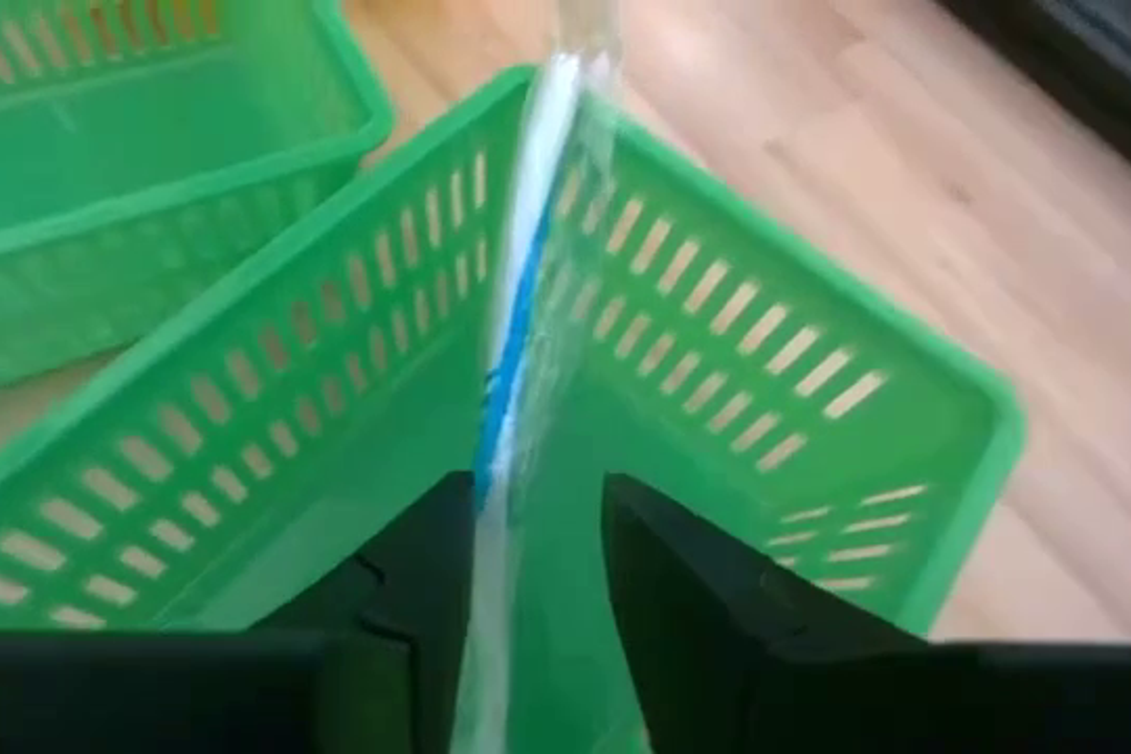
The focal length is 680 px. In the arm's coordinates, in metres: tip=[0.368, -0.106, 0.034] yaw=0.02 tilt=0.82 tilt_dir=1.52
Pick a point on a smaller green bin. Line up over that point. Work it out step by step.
Smaller green bin: pixel (807, 419)
Spot straight below the gripper: (521, 553)
Gap right in the image ≈ 0.057 m
Gap up in the image ≈ 0.023 m
Image right, in the arm's axes = (cos(yaw), sin(yaw)) = (cos(0.02), sin(0.02)) = (1.000, 0.020)
Image up, in the arm's axes = (-sin(yaw), cos(yaw)) = (-0.020, 1.000)
Move = gap right × image right + gap up × image up = 0.057 × (1.000, 0.020) + 0.023 × (-0.020, 1.000) = (0.057, 0.024) m
Target = tip + move = (0.368, -0.106) + (0.057, 0.024) = (0.425, -0.082) m
Distance to move = √(0.057² + 0.024²) = 0.062 m
Already lined up (within 0.02 m)? 0.062 ≥ 0.02, so no
